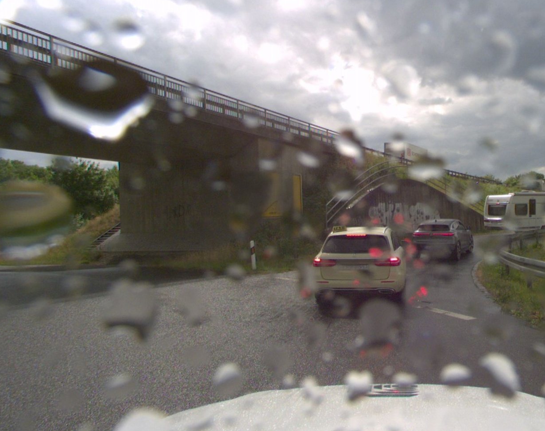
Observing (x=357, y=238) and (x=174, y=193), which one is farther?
(x=174, y=193)

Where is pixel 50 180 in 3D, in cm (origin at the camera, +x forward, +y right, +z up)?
(7852, -3323, 530)

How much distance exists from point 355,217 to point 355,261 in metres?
15.5

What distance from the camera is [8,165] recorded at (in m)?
92.6

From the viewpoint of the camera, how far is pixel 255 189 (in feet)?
61.7

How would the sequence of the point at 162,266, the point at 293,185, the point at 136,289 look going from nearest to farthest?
the point at 136,289 → the point at 293,185 → the point at 162,266

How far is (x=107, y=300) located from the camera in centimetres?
1009

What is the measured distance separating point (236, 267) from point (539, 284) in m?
10.3

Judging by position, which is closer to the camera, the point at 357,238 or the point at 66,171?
the point at 357,238

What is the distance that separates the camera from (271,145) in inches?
985

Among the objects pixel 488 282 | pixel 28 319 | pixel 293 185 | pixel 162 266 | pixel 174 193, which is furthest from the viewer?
pixel 174 193

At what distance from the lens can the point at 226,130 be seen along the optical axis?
22546 millimetres

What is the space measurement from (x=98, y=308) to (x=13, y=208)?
64919mm

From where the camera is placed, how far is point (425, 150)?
50251 mm

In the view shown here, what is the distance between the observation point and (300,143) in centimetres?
2661

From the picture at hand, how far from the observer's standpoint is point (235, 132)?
23.0 metres

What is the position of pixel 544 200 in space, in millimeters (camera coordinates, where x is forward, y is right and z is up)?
(22886, 16353, 913)

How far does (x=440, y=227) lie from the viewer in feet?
47.7

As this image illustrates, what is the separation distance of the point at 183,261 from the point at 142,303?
466 inches

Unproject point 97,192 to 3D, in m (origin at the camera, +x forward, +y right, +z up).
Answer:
(76.59, -26.05, 3.51)

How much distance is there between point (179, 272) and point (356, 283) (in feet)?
32.3

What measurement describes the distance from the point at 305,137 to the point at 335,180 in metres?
3.58

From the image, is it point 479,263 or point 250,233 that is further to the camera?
point 250,233
